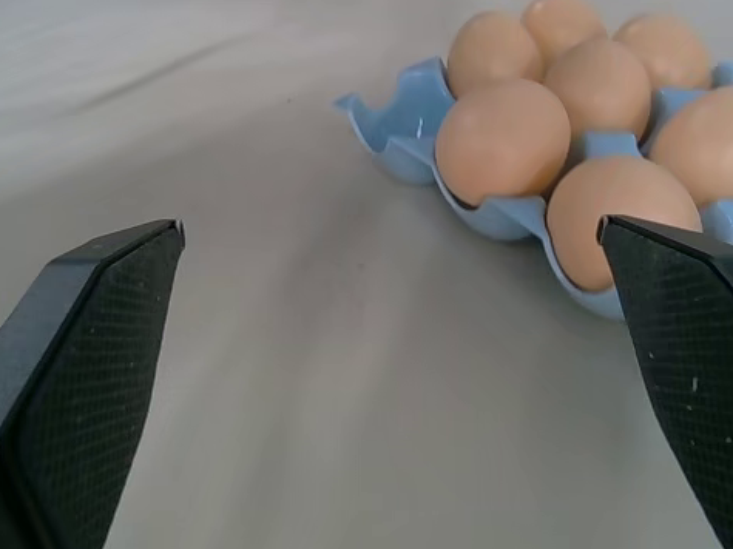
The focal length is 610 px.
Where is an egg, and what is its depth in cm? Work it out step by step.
Position in the image: (610, 185)
Opposite edges: (554, 252), (672, 175)
Size in pixels = sqrt((672 - 554)^2 + (252 - 175)^2) = 141 px
True size: about 4.1 cm
Distance from the camera = focal length * true size / size in pixels = 610 * 4.1 / 141 = 17.7 cm
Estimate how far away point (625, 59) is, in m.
0.227
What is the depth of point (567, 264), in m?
0.174
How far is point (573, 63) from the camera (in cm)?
23.2
